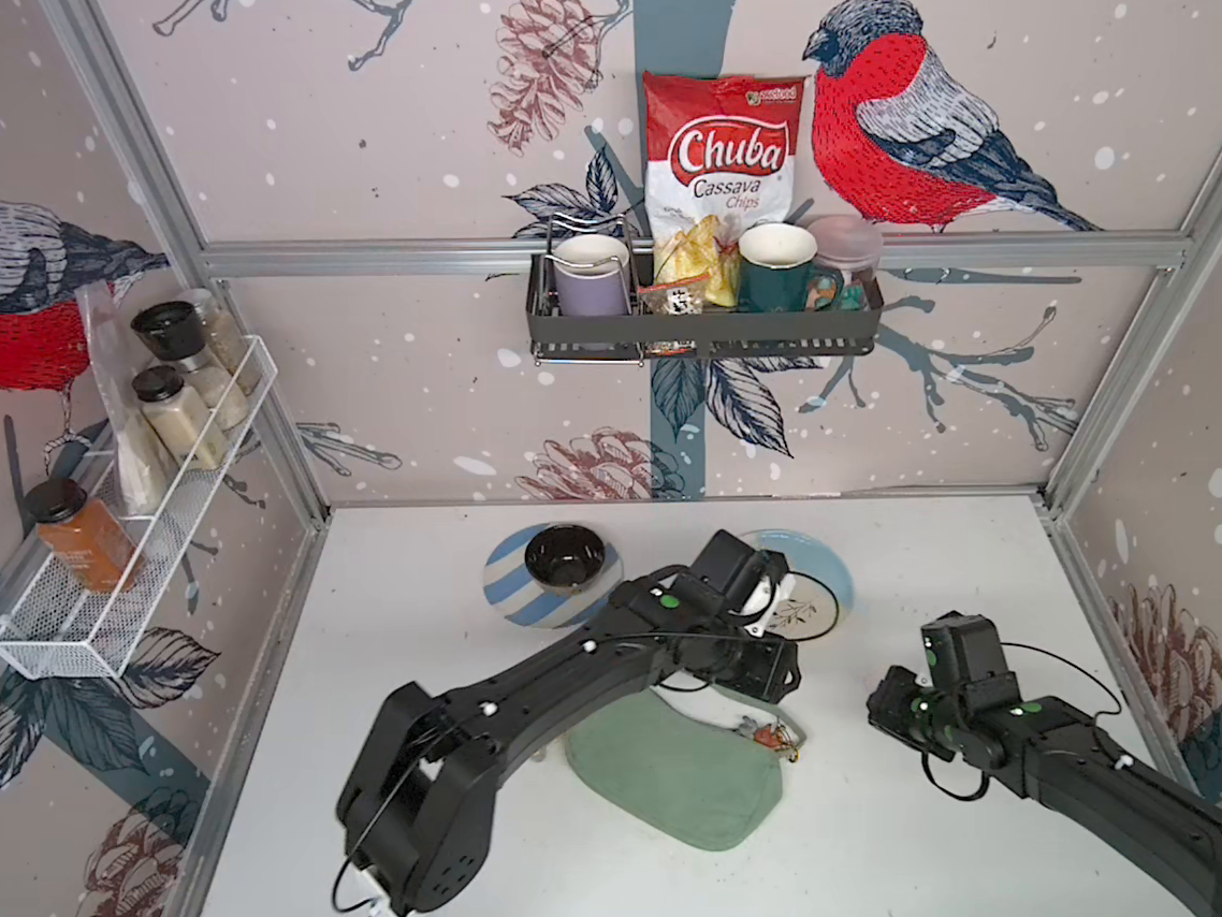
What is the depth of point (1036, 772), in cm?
60.2
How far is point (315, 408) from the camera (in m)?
1.142
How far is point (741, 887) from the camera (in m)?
0.857
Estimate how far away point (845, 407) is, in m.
1.199
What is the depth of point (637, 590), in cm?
65.4
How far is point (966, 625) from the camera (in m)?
0.695
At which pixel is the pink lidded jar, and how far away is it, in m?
(850, 247), 0.860 m
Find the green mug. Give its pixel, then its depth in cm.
(780, 266), 80.7 cm
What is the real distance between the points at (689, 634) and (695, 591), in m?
0.068
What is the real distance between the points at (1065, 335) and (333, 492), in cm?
112.6
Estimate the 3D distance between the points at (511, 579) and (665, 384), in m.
0.364
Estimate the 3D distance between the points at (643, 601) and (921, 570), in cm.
64.1
